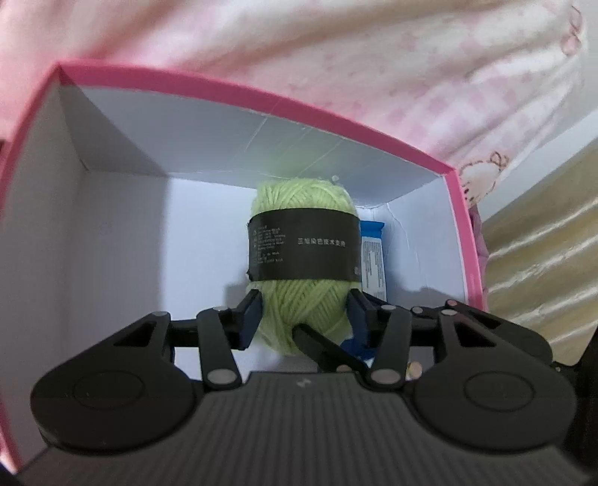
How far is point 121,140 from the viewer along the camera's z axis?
0.142 metres

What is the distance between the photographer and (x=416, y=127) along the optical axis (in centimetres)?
21.7

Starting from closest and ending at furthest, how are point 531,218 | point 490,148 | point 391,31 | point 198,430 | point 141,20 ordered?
point 198,430, point 141,20, point 391,31, point 490,148, point 531,218

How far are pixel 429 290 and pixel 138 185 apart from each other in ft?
0.862

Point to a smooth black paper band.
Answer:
[303, 249]

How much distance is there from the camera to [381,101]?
0.641 ft

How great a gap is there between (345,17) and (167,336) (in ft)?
0.594

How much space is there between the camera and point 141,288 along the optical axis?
17.3cm

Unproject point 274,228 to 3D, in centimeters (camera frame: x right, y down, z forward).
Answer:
(-1.6, -0.4, 16.4)

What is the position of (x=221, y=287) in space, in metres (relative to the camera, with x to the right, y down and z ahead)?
(-0.061, 0.039, 0.203)

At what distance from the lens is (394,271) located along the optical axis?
10.77 inches

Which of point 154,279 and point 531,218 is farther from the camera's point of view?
point 531,218

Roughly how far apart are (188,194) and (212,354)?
165mm

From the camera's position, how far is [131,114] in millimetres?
123

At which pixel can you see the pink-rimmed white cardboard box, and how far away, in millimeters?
(123, 239), 174 millimeters

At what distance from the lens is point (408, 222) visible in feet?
0.867

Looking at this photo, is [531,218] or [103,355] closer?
[103,355]

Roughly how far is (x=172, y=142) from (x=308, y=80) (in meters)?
0.097

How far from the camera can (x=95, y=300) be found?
15.2cm
